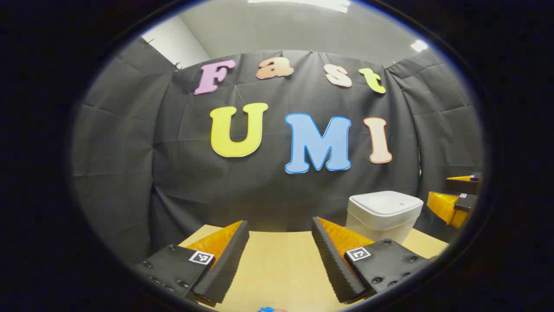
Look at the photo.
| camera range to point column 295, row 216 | 24.5 inches |
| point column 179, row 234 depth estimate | 25.0 inches |
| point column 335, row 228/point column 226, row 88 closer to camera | point column 335, row 228 |
